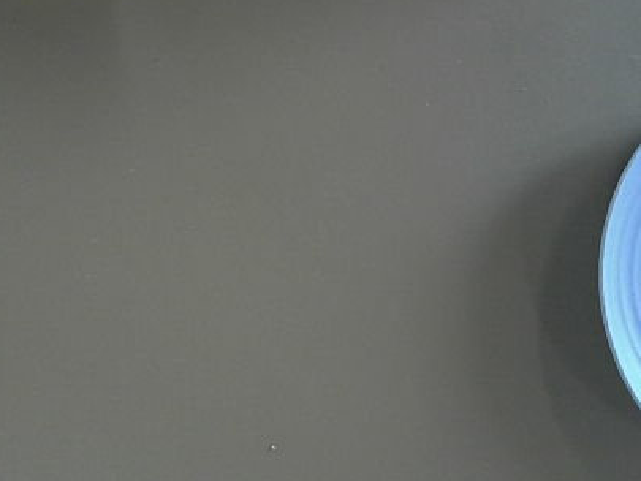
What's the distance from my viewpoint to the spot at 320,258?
38.2 cm
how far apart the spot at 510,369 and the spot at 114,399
20.3 cm
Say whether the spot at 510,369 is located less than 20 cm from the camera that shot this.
No
